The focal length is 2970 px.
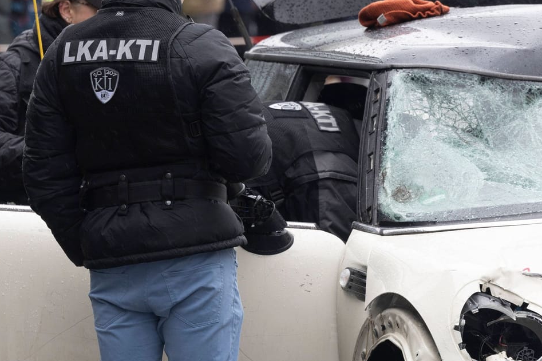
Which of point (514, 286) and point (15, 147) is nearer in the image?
point (514, 286)

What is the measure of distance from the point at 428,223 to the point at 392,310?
0.56 metres

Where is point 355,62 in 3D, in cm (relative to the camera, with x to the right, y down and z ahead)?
(29, -41, 1026)

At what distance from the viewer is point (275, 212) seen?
9124 mm

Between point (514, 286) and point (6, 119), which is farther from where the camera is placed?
point (6, 119)

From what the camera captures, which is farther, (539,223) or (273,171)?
(273,171)

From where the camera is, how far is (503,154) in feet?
30.8

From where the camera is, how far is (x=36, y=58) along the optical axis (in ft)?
34.9

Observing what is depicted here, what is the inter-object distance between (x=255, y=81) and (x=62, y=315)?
3032mm

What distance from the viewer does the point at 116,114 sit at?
8269 mm

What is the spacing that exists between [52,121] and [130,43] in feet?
1.28

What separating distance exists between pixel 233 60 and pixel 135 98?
297 millimetres

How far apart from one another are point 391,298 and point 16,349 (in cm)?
145

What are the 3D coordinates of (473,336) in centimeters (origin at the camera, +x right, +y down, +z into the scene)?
(55, 42, 804)

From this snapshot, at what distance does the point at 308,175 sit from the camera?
1020 centimetres

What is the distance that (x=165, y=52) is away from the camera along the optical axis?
26.9 ft

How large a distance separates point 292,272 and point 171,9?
1.15 metres

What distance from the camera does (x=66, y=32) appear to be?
336 inches

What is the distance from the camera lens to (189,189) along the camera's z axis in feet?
27.4

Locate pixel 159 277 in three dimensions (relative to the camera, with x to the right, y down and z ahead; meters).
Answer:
(-0.31, 0.28, 8.40)

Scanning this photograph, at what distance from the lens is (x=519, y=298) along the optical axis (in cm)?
792
